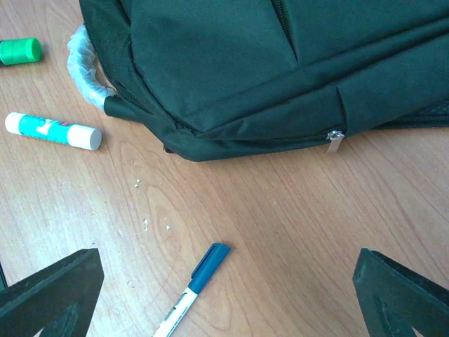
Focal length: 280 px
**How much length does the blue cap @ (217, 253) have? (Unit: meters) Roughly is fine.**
approx. 0.04 meters

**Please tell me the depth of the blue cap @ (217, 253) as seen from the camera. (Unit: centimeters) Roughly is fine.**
approx. 21 centimeters

